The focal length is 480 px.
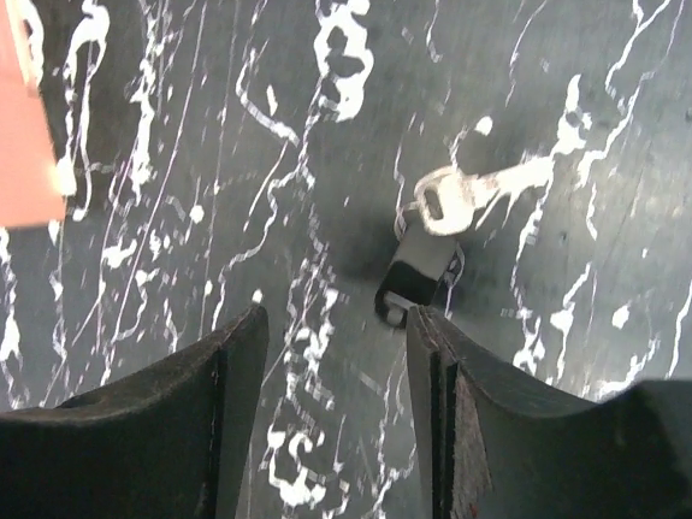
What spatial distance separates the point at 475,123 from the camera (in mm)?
182

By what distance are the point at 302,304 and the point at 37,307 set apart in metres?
0.16

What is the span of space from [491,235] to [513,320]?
36mm

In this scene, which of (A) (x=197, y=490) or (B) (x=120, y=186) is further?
(B) (x=120, y=186)

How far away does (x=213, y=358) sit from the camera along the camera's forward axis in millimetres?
97

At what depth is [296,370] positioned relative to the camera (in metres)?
0.23

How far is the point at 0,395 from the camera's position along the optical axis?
0.29 meters

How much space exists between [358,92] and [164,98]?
94mm

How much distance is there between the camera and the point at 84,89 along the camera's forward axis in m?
0.23

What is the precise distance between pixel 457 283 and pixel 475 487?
13.1 centimetres

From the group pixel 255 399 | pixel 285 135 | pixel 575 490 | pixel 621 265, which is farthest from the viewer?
pixel 285 135

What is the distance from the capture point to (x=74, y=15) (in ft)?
0.75

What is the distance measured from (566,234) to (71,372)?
0.27 meters

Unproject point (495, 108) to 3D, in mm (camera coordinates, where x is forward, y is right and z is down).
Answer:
(179, 57, -58)

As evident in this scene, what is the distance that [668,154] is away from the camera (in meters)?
0.16

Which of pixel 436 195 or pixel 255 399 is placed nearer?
pixel 255 399

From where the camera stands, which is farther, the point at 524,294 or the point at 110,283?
the point at 110,283

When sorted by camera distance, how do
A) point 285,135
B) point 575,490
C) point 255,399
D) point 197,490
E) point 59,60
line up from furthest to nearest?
point 59,60 > point 285,135 > point 255,399 > point 197,490 > point 575,490

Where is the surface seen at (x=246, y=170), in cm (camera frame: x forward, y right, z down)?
(21.6, -4.5, -4.0)

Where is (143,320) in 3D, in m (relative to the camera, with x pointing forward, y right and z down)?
(0.250, -0.106, 0.032)

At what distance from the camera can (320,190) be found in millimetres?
207

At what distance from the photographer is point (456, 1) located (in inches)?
6.94

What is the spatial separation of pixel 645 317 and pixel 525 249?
51mm
